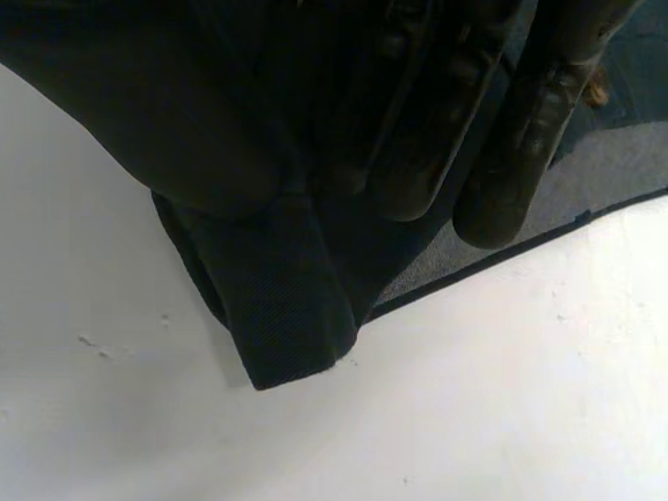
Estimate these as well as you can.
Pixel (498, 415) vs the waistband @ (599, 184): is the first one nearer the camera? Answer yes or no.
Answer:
Yes.
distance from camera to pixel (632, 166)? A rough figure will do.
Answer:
About 23 cm.
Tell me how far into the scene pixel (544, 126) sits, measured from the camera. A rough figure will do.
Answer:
About 11 cm.
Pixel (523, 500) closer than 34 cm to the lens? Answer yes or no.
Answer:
Yes.
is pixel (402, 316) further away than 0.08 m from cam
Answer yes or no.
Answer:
Yes.
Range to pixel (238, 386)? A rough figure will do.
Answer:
About 13 cm.
